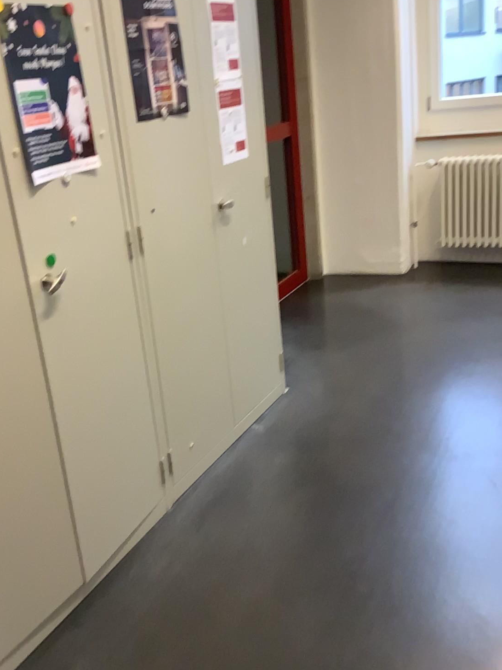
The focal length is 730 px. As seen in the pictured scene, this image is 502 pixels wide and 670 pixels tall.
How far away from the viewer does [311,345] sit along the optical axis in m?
3.94

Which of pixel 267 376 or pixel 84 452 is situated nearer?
pixel 84 452

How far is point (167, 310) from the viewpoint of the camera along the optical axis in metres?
2.48

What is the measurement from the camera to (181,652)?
6.30 feet

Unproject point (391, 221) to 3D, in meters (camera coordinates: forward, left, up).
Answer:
(4.96, -0.94, 0.77)

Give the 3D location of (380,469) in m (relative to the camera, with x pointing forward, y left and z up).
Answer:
(2.70, -0.47, -0.49)

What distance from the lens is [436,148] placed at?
4917mm

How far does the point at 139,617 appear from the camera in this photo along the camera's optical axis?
6.74 feet

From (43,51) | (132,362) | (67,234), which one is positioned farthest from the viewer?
(132,362)

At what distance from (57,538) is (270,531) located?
0.71 m

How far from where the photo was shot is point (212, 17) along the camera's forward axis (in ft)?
8.44

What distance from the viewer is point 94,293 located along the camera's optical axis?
82.4 inches

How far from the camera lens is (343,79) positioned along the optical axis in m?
4.75

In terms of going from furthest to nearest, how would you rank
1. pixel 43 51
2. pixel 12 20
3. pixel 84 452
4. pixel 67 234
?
pixel 84 452 → pixel 67 234 → pixel 43 51 → pixel 12 20

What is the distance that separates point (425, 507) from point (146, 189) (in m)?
1.38

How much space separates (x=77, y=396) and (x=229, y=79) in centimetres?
138

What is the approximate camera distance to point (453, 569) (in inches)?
84.4

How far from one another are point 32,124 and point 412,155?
3.57m

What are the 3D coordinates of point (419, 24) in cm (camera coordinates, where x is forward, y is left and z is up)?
(463, -106, 197)

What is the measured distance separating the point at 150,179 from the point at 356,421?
1378 mm

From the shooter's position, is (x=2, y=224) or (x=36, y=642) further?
(x=36, y=642)

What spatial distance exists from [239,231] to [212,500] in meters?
1.04

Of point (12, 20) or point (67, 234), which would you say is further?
point (67, 234)
